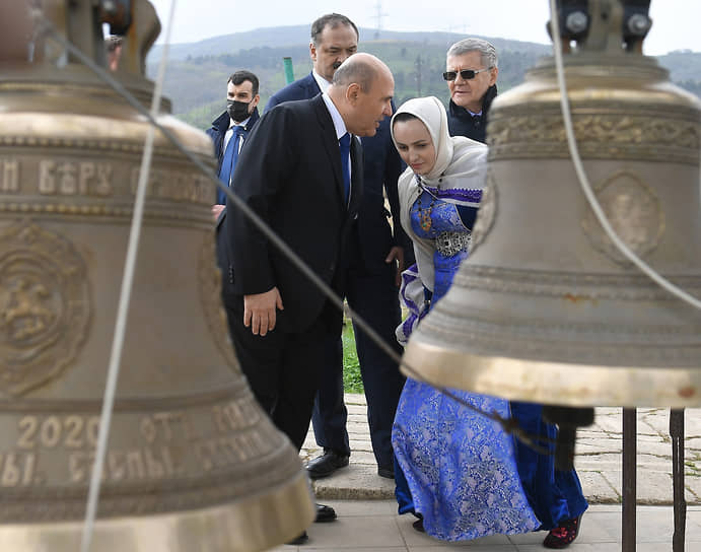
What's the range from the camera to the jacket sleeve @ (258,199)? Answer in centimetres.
482.9cm
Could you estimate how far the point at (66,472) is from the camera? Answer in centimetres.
285.4cm
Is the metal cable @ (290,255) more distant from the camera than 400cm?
no
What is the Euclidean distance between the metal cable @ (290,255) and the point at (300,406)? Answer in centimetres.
225.4cm
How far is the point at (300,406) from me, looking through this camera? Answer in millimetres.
5159mm
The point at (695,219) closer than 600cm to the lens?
yes
